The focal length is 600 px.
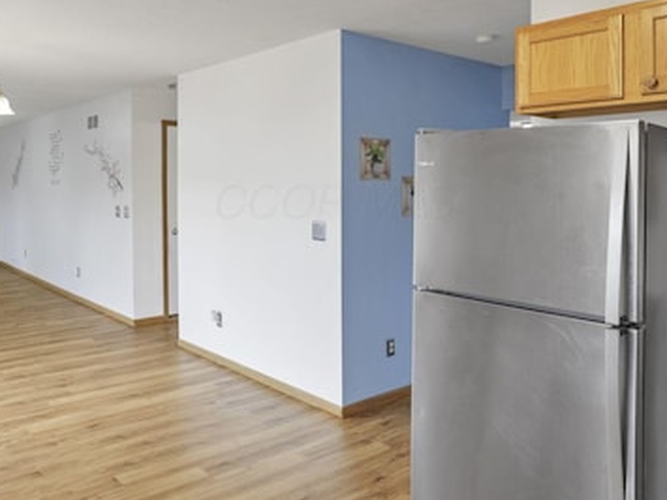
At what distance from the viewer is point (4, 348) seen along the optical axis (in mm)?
5226

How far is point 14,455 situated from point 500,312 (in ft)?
8.81

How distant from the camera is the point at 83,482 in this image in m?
2.96

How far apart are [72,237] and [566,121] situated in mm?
6092

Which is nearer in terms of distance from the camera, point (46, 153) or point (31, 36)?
point (31, 36)

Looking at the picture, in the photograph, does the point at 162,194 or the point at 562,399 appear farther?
the point at 162,194

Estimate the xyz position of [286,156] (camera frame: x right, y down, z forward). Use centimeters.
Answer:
(-31, -62, 394)

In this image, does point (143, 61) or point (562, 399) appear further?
point (143, 61)

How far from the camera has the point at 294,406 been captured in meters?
3.92

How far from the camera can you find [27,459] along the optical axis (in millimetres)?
3186

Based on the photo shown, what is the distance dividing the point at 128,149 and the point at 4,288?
11.6 ft

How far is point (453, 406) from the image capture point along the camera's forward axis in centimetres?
208

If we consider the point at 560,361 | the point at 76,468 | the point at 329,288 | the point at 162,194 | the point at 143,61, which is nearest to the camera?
the point at 560,361

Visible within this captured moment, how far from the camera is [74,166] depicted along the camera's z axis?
274 inches

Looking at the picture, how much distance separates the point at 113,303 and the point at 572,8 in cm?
521

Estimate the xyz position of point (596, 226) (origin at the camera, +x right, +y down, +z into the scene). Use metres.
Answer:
(0.74, -0.07, 1.68)

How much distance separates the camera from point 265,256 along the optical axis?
13.8 feet

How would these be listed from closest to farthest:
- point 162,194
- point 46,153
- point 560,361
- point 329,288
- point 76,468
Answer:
point 560,361 → point 76,468 → point 329,288 → point 162,194 → point 46,153

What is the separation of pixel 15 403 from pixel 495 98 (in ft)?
13.0

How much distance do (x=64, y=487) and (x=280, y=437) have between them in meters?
1.11

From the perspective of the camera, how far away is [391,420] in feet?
12.3

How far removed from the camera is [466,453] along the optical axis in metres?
2.05

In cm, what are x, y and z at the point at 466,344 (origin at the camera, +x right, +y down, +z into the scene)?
(44, 31, 203)
